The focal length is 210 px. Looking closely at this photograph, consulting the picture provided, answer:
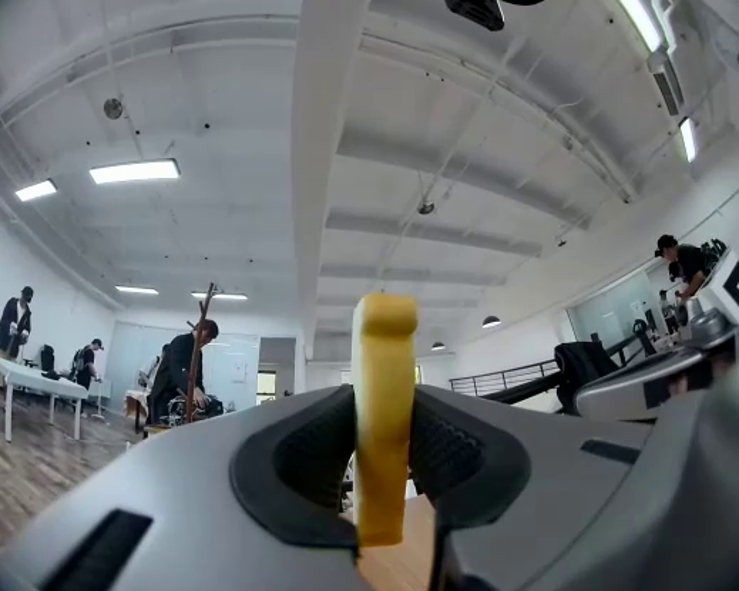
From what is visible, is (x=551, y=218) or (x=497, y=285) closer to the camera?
(x=551, y=218)

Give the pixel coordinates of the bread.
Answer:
(383, 420)

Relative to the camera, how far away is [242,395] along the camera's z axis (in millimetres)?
4597

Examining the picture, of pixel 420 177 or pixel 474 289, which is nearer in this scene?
pixel 420 177

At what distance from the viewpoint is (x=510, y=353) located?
6168 mm

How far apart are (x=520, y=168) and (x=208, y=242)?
576.9cm

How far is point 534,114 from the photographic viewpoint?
1.593 m

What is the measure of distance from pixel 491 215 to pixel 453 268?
1.990 meters

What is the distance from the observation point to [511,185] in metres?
2.916

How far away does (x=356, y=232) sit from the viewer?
395.4cm

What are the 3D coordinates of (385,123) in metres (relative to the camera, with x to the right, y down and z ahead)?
(0.172, -2.004, 2.068)

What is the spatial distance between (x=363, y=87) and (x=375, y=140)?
667 millimetres

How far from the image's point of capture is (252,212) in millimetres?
3185

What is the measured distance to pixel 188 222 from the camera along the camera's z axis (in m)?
3.123

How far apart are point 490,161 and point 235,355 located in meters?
6.580

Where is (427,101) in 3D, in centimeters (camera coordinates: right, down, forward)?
(63.3, -212.6, 180.1)

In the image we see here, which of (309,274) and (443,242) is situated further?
(443,242)

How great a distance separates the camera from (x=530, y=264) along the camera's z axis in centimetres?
552.5
